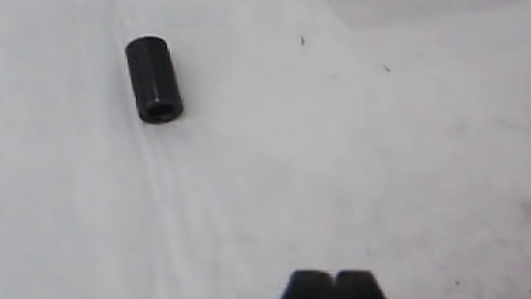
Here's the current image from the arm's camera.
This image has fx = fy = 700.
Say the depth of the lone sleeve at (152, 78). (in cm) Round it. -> Approximately 28 cm
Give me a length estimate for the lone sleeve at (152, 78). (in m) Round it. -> Approximately 0.04 m
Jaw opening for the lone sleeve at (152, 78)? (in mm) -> Approximately 17 mm
